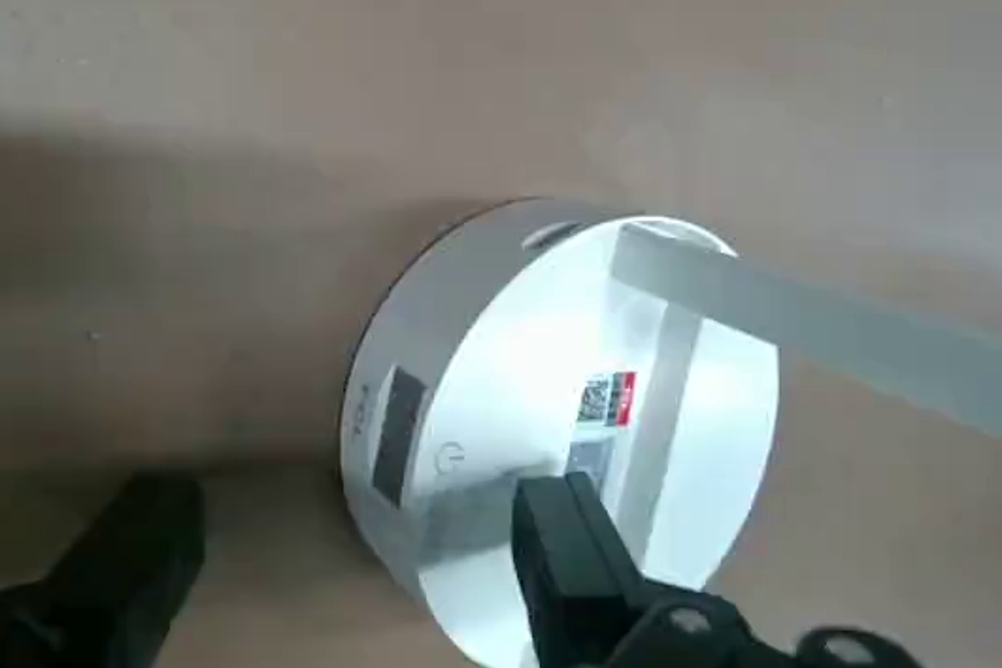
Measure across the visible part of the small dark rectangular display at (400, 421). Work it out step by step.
Actual span: about 2.8 cm
Edges: (383, 495), (411, 374)
Span in the image = sqrt((411 - 383)^2 + (495 - 374)^2) = 124 px
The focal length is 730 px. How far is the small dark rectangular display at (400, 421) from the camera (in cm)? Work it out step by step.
Distance from the camera = focal length * actual span / span in the image = 730 * 2.8 / 124 = 16.5 cm
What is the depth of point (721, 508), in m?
0.198
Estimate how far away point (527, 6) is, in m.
0.185
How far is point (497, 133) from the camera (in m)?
0.187
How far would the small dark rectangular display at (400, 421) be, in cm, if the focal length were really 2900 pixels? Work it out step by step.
Distance from the camera = focal length * actual span / span in the image = 2900 * 2.8 / 124 = 65.5 cm
